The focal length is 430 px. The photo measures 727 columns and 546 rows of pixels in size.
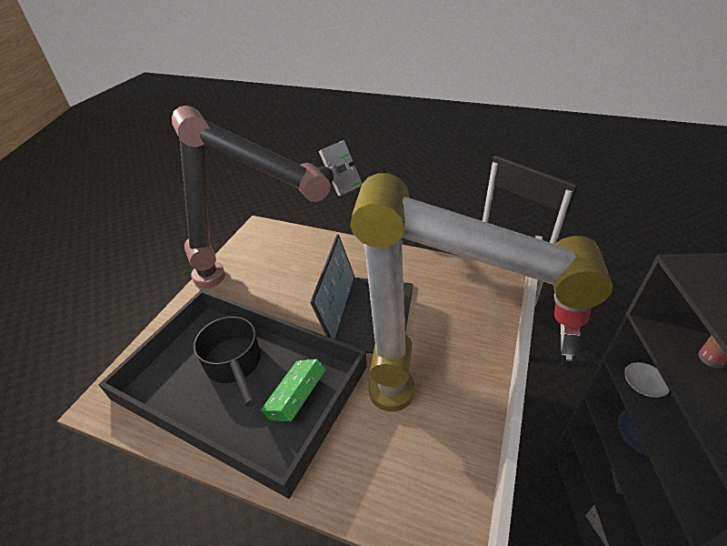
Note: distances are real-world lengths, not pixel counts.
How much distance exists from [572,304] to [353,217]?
1.459ft

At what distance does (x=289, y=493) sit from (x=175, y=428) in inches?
12.84

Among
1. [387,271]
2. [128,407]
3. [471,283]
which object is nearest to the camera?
[387,271]

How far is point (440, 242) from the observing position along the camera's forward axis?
783 mm

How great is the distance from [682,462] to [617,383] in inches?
10.21

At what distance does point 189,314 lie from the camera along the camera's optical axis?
1.384m

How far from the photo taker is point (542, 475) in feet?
5.968

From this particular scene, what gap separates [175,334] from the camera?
4.443ft

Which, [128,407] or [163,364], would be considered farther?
[163,364]

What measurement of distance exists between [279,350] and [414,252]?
2.067 ft

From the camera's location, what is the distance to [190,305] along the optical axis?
1.377m

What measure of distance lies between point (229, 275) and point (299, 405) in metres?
0.660

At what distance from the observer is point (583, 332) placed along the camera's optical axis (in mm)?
2367

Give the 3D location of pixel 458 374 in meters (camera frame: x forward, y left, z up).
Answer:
(1.224, -0.267, -0.285)

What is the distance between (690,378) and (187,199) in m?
1.488

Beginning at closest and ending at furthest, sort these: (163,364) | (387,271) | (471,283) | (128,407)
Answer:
(387,271), (128,407), (163,364), (471,283)

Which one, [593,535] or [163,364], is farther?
[593,535]

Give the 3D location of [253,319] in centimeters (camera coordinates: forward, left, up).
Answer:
(136.6, 34.7, -14.7)

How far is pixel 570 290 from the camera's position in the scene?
796mm

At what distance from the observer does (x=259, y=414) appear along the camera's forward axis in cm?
115.5

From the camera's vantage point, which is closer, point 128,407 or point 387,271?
point 387,271

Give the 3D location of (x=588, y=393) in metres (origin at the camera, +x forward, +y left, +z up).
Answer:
(1.571, -0.812, -0.435)

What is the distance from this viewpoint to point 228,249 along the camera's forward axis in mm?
1688
